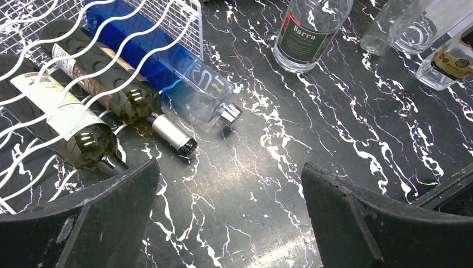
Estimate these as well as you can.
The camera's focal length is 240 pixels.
After rotating the image 360 degrees, does the silver cap @ (230, 114) appear to the left of the wine bottle @ (86, 149)? no
Does nudging the wine bottle @ (86, 149) on its left side, as the camera sees it, move it farther or closer, relative to the blue bottle @ (197, 89)? closer
Suppose the silver cap @ (230, 114) got nudged directly away from the dark bottle @ (133, 103). Would it move to the right or left in the image? right
Sweeping upward from the bottom border of the picture, would the wine bottle @ (86, 149) be reached after the blue bottle @ (197, 89)? no
If the photo were flipped upside down, which of the dark bottle @ (133, 103) or the wine bottle @ (86, 149) would end up nearer the bottom edge? the dark bottle
